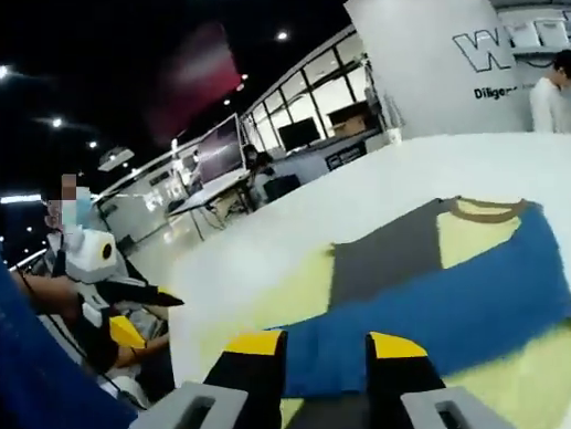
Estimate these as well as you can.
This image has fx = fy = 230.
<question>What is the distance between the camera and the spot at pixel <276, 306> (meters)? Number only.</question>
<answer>0.281</answer>
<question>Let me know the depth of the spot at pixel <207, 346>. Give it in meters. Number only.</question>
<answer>0.258</answer>
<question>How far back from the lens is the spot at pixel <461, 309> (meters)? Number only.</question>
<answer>0.150</answer>
